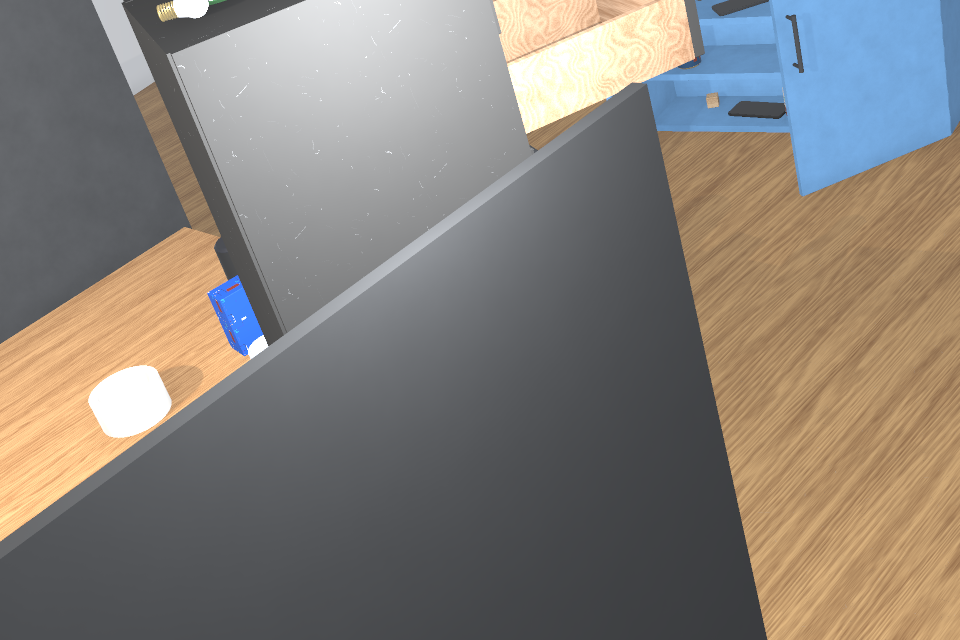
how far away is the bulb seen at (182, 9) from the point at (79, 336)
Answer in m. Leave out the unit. 0.96
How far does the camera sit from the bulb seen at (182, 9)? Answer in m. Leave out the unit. 1.25
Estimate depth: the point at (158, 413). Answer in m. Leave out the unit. 1.79
